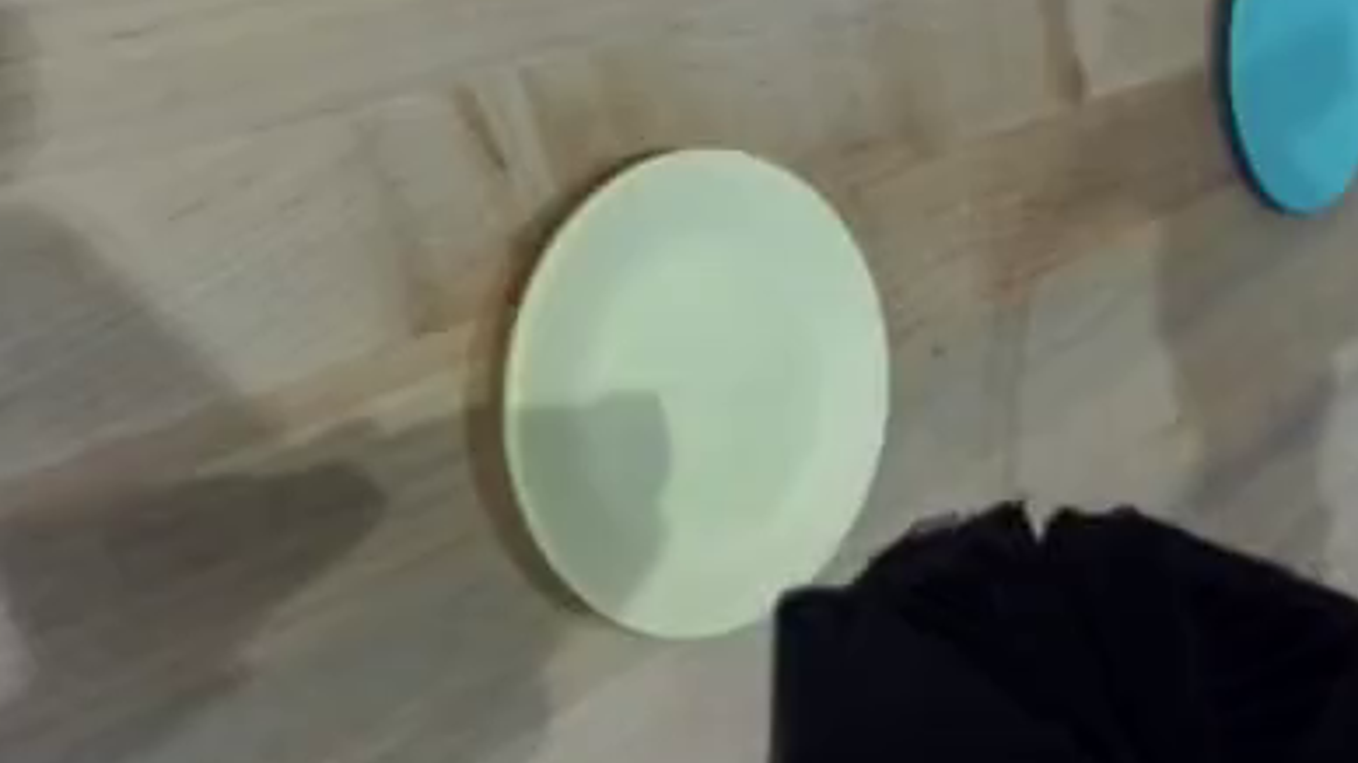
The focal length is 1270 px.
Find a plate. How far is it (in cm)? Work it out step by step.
Location: (698, 348)
Opposite edges: (696, 152), (696, 635)
Size in pixels = 635 - 152 = 483 px
Physical size: about 11.4 cm
Depth = focal length * physical size / size in pixels = 1270 * 11.4 / 483 = 30.0 cm
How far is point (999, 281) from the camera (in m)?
0.376
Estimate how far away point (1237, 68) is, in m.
0.438
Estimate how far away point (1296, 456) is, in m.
0.513
